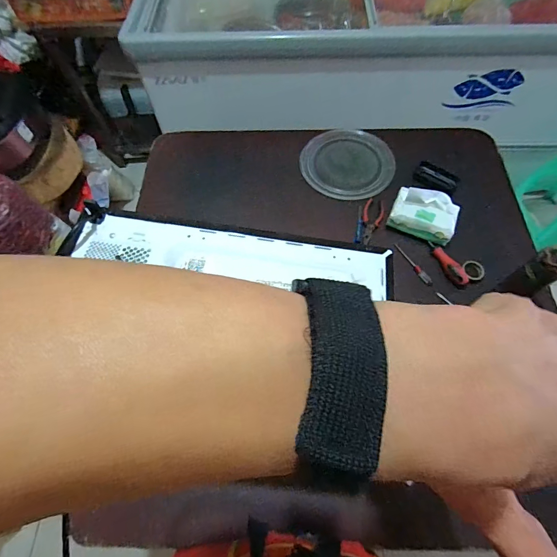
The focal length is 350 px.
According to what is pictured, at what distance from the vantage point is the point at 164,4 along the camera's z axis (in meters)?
1.42

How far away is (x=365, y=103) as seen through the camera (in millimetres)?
1581

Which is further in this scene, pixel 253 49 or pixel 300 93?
pixel 300 93

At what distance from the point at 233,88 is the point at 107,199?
0.79 meters

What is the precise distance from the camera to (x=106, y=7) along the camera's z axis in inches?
52.58

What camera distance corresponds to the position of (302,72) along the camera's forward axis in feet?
5.02

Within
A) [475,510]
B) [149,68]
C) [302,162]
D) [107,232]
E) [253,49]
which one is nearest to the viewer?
[475,510]

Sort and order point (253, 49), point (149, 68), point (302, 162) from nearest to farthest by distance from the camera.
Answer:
point (302, 162) < point (149, 68) < point (253, 49)

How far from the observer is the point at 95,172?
61.24 inches

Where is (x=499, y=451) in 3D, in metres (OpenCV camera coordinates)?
(0.068, 0.053, 0.109)

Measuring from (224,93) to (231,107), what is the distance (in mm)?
64

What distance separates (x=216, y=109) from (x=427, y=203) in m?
1.15

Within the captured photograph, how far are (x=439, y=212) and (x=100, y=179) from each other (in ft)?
4.75

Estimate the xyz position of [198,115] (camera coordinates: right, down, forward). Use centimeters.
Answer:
(-35.5, -72.8, 153.1)

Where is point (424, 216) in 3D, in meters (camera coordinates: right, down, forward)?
(0.326, -0.139, 0.771)

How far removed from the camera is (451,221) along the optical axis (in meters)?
0.77

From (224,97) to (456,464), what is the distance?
1685 mm

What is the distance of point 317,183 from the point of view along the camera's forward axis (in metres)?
0.89

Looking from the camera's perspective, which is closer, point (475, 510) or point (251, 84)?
point (475, 510)

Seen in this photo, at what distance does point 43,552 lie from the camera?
118.1 centimetres

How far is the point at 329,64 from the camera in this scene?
1.51 m

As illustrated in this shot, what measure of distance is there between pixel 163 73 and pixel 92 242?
1.15m
